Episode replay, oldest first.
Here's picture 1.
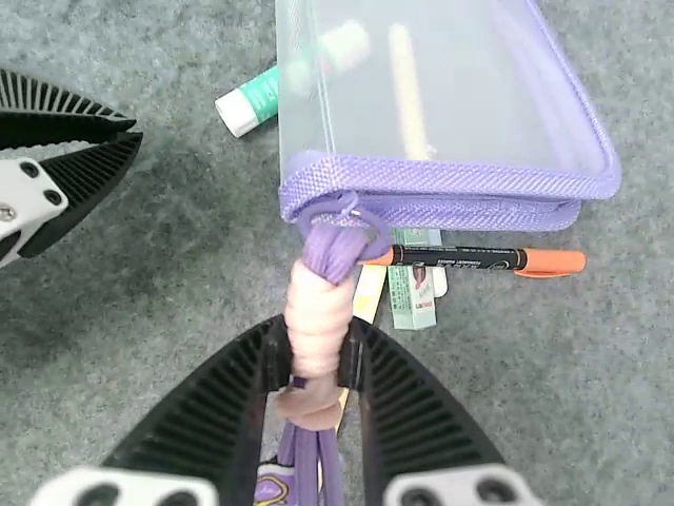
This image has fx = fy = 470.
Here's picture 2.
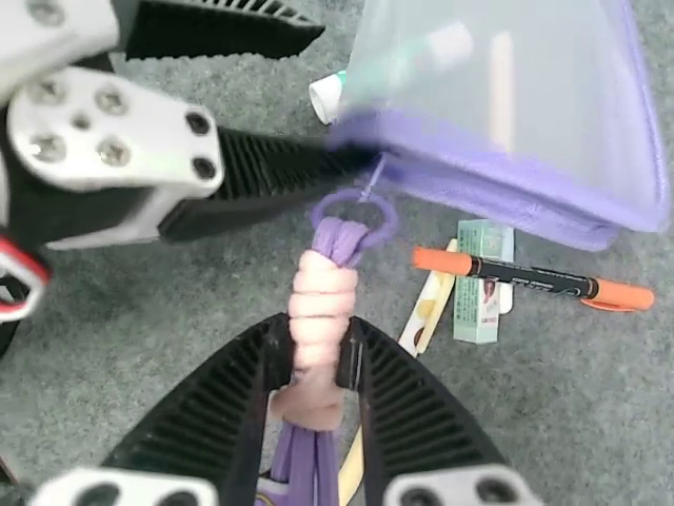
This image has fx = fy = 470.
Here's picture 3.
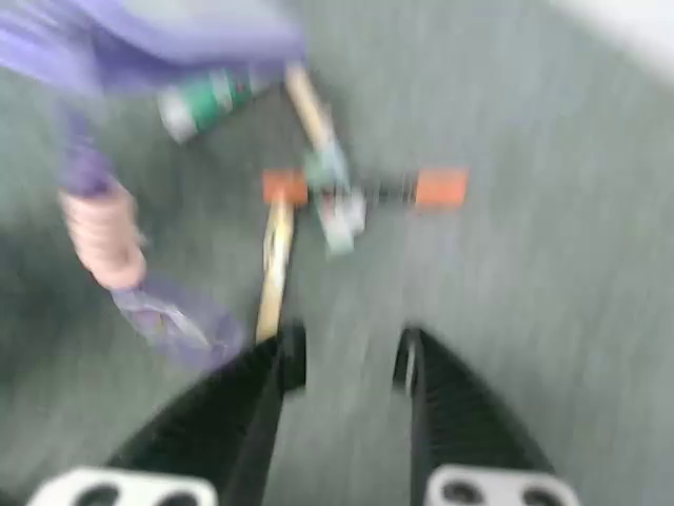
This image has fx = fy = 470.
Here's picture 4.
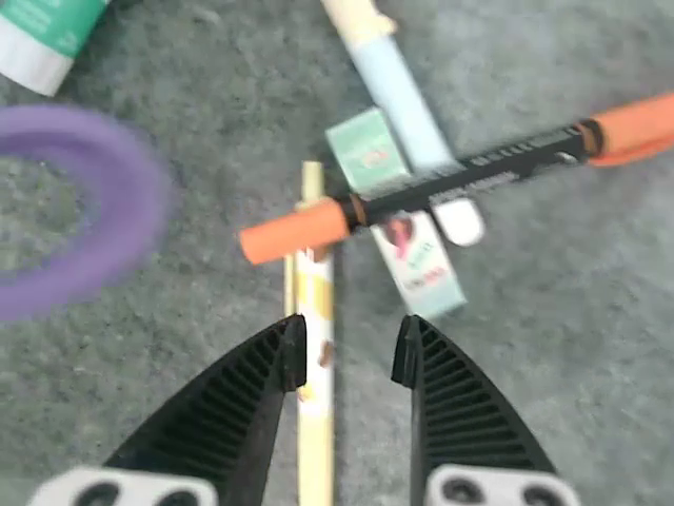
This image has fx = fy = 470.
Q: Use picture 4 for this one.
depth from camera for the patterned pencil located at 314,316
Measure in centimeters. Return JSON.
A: {"answer_cm": 14.1}
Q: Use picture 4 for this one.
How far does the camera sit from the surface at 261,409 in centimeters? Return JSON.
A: {"answer_cm": 9.6}
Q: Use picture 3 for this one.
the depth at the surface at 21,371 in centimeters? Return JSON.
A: {"answer_cm": 24.4}
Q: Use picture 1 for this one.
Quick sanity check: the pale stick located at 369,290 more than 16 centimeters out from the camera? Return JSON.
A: {"answer": true}
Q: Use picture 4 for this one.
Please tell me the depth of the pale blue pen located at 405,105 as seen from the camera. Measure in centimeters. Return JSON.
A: {"answer_cm": 13.0}
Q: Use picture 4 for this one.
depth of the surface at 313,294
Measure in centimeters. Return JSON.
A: {"answer_cm": 14.0}
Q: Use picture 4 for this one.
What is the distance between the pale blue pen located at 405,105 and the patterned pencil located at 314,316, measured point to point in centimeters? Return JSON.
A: {"answer_cm": 6.6}
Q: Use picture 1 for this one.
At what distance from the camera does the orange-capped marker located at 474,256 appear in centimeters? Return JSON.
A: {"answer_cm": 23.1}
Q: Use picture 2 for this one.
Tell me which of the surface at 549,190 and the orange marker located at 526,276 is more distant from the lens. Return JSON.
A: {"answer": "orange marker located at 526,276"}
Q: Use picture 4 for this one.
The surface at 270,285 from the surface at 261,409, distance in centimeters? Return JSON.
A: {"answer_cm": 5.9}
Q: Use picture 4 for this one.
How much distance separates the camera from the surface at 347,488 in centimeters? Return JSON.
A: {"answer_cm": 16.1}
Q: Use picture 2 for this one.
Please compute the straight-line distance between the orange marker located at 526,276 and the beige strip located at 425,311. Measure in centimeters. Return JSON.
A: {"answer_cm": 5.0}
